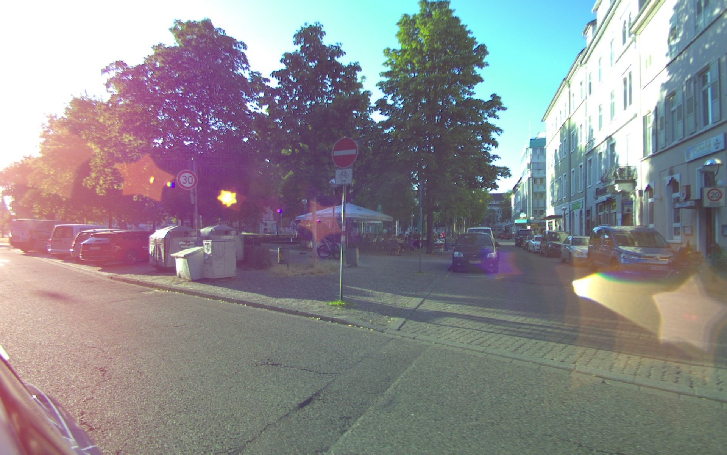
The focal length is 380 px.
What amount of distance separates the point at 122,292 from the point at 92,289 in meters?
1.30

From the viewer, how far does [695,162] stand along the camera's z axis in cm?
1616

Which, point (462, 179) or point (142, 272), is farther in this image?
point (462, 179)

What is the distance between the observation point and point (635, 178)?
2274 cm

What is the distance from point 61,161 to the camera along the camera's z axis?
1029 inches

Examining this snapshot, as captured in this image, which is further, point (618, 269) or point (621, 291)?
point (618, 269)

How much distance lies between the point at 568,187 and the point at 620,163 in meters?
15.1

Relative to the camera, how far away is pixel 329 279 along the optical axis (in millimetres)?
10544

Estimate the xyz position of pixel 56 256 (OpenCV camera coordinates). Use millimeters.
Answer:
(-16481, 1620, 20678)

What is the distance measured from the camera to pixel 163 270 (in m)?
13.2

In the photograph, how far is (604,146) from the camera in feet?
93.1

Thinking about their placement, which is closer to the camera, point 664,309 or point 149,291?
point 664,309

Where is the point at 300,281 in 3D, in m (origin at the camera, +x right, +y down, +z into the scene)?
(-1.56, 1.46, 10.19)

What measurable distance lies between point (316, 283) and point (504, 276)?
256 inches

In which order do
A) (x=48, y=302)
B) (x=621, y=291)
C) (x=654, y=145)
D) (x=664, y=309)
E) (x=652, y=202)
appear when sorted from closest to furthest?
(x=664, y=309) < (x=48, y=302) < (x=621, y=291) < (x=654, y=145) < (x=652, y=202)

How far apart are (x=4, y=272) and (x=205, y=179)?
27.4ft

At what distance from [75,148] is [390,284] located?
26.2m

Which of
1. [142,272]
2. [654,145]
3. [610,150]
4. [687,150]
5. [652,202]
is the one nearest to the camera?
[142,272]

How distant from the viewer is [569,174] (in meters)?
39.5

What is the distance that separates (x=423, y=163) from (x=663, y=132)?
1199 cm

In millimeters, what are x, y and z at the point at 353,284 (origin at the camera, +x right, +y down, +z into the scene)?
(-120, 1495, 9901)

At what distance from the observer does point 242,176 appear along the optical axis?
18.7 metres

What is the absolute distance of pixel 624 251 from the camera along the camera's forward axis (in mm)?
12010
